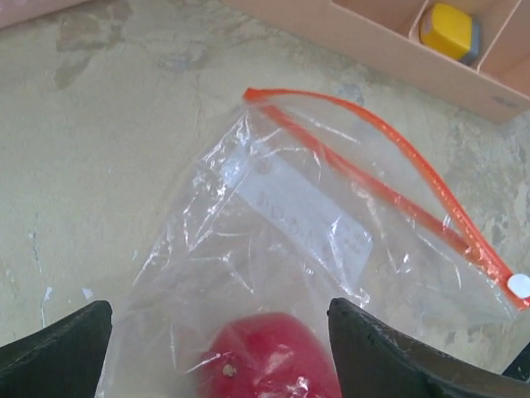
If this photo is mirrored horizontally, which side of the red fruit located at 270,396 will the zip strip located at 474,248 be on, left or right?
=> Left
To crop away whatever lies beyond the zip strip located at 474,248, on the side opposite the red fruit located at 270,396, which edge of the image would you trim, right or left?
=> Right
